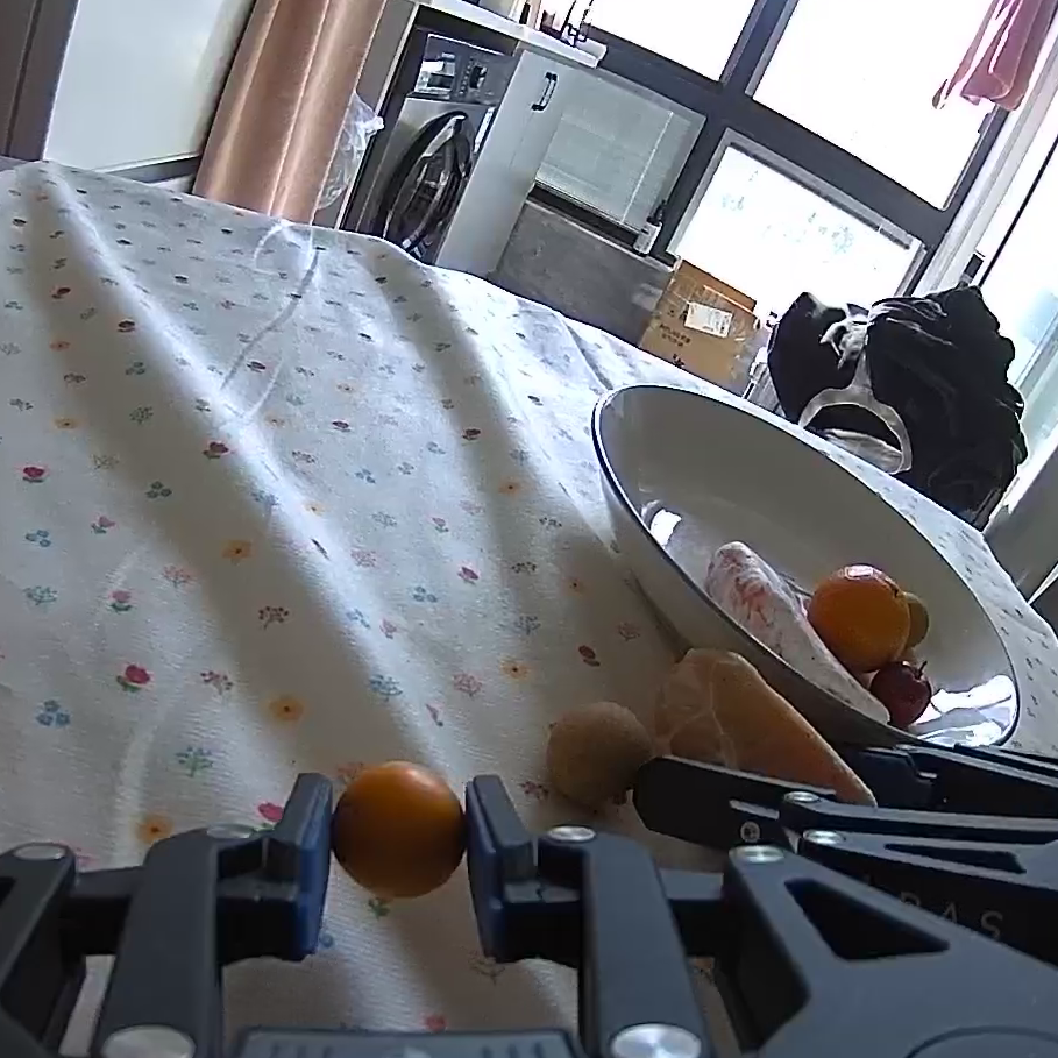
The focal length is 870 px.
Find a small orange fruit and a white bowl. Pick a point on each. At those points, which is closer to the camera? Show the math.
Small orange fruit: pixel (396, 819), depth ~ 13.1 cm
White bowl: pixel (700, 473), depth ~ 36.0 cm
Depths: 13.1 < 36.0
Closer to the camera: small orange fruit
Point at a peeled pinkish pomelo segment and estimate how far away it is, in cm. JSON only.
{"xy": [738, 577], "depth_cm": 28.6}
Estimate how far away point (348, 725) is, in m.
0.201
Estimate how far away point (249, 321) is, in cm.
35.4
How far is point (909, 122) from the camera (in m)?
2.063
